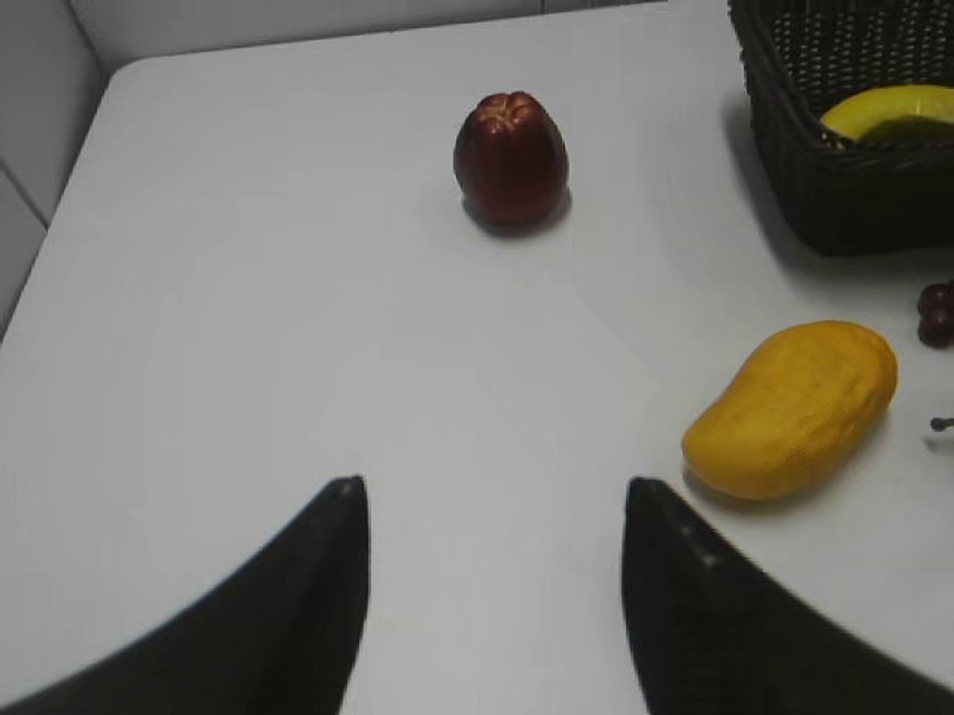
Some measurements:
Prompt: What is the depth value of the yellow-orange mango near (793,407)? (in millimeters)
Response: 346mm

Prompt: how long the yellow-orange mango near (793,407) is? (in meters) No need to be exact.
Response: 0.11m

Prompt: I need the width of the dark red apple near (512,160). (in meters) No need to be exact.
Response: 0.07m

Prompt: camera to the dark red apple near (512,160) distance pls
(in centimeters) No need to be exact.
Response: 45cm

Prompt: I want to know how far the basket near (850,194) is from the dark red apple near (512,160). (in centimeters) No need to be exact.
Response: 19cm

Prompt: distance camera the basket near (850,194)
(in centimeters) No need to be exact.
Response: 40cm

